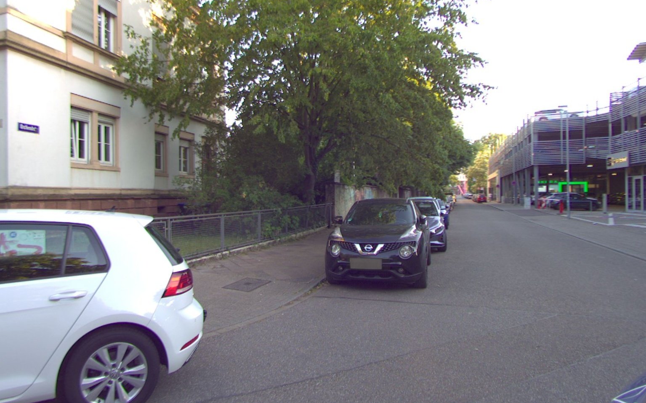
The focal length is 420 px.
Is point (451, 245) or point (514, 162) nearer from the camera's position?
point (451, 245)

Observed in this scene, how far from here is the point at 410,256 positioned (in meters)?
6.90

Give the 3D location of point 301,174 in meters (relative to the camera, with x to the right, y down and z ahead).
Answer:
(-0.87, -1.03, 16.65)

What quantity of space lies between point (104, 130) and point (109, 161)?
0.99 meters

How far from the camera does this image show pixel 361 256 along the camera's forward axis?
6900mm

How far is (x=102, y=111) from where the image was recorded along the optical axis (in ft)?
40.6

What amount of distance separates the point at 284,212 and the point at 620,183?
247ft

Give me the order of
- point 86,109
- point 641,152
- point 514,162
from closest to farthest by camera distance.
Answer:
point 86,109 → point 641,152 → point 514,162

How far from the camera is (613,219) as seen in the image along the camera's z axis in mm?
24579

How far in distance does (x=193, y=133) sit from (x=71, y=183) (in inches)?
319

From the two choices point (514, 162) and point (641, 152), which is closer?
point (641, 152)

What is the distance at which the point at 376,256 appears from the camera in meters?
6.84

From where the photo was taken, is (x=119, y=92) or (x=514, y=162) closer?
(x=119, y=92)

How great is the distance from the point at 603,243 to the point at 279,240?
1044 centimetres

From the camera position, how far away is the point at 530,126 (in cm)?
4635

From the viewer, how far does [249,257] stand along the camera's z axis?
989cm

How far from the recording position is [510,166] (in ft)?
217

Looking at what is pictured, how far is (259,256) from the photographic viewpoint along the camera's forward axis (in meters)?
10.1

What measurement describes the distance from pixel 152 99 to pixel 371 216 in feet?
26.1

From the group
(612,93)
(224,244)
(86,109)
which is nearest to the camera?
(224,244)

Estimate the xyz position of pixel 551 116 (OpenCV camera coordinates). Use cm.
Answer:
(2401, -869, 4604)

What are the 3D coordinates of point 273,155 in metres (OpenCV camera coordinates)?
(-1.83, -1.61, 15.14)

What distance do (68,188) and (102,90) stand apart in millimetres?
3226
